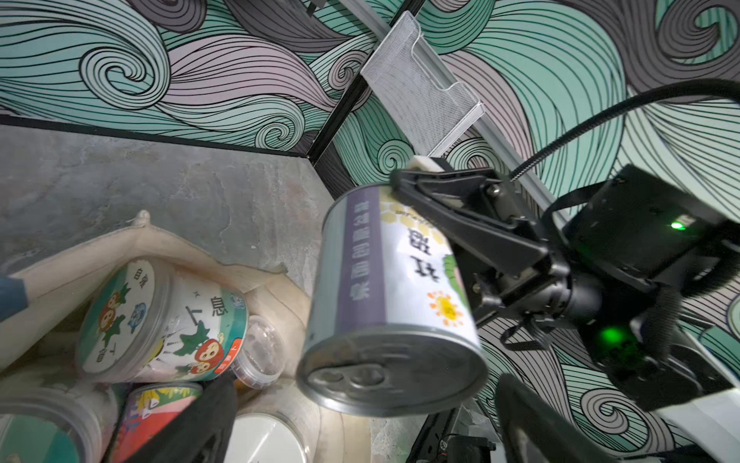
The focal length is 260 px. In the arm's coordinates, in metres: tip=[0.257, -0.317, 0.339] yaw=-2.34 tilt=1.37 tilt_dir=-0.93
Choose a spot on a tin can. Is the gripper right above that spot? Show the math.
Tin can: at (412, 309)
Spot straight below the gripper: below the picture
Gap right in the picture ≈ -0.001 m
Gap up in the picture ≈ 0.014 m
Picture right, in the arm's axes = (cos(yaw), sin(yaw)) = (cos(-2.34), sin(-2.34)) = (-0.696, -0.718)
Picture up, in the arm's axes = (-sin(yaw), cos(yaw)) = (0.718, -0.696)
Move = gap right × picture right + gap up × picture up = -0.001 × (-0.696, -0.718) + 0.014 × (0.718, -0.696) = (0.011, -0.009) m
Goal = tip + move = (0.257, -0.317) + (0.011, -0.009) = (0.268, -0.326) m
Length of the move = √(0.011² + (-0.009)²) = 0.014 m
Lined up (within 0.02 m)? 0.014 < 0.02, so yes
